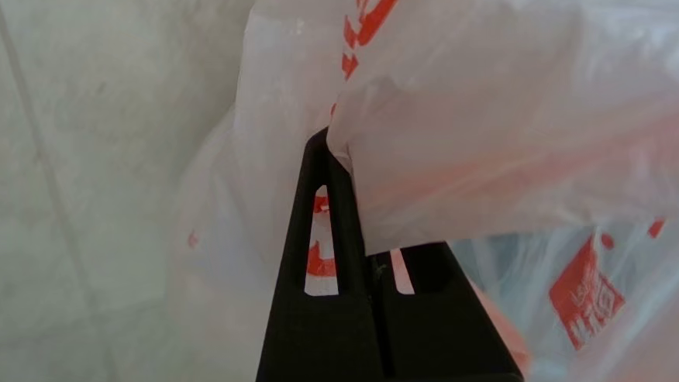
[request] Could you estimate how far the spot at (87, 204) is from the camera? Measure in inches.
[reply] 21.3
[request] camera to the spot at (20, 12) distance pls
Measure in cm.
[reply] 47.9
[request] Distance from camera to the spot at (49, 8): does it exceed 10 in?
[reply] Yep.
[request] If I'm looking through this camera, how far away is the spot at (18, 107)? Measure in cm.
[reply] 49.7
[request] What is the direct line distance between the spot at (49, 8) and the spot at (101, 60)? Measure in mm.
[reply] 69
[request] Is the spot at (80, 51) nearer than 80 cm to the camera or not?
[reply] Yep.
